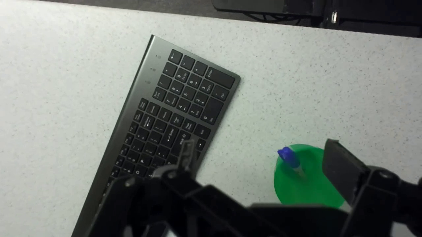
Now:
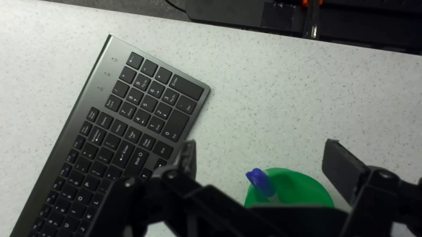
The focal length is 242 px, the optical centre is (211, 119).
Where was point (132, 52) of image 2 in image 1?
[172, 50]
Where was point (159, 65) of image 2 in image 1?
[195, 60]
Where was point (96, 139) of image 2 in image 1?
[147, 125]
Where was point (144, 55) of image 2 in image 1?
[183, 52]
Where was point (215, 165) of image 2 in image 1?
[246, 142]
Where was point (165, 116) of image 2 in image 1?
[203, 103]
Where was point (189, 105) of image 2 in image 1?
[223, 93]
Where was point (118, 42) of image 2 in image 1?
[160, 41]
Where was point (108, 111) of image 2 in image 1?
[155, 101]
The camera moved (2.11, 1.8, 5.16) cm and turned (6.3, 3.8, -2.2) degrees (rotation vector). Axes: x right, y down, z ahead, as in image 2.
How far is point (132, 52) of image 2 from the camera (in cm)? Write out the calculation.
In image 1: (172, 50)
Lens distortion: small
Corrected for the turn = (172, 50) rotated by (-6.3, -3.8, 2.2) degrees = (159, 76)
Parallax in x = 159 − 132 = 27 px
Pixels from centre = 159 − 211 = -52 px
Depth = (focal length × move right − pixels from centre × move ahead) ÷ parallax = (242 × 2.11 − (-52) × 5.16) ÷ 27 = (510.62 − (-268.32)) ÷ 27 = 778.94 ÷ 27 = 28.8 cm
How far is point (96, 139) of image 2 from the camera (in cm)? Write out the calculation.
In image 1: (147, 125)
Lens distortion: small
Corrected for the turn = (147, 125) rotated by (-6.3, -3.8, 2.2) degrees = (128, 149)
Parallax in x = 128 − 96 = 32 px
Pixels from centre = 128 − 211 = -83 px
Depth = (focal length × move right − pixels from centre × move ahead) ÷ parallax = (242 × 2.11 − (-83) × 5.16) ÷ 32 = (510.62 − (-428.28)) ÷ 32 = 938.9 ÷ 32 = 29.3 cm
